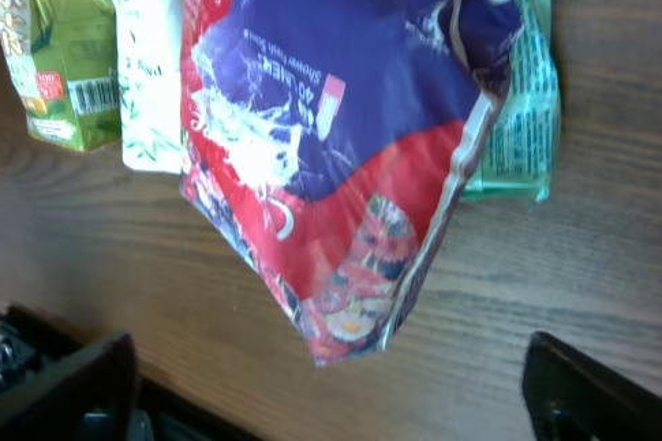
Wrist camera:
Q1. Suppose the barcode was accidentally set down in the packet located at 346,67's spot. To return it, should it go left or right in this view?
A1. Left

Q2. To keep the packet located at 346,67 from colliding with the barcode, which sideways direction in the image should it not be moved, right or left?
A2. Left

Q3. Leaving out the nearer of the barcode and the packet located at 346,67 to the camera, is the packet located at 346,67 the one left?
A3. No

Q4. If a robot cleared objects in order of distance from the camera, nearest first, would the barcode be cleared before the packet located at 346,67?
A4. No

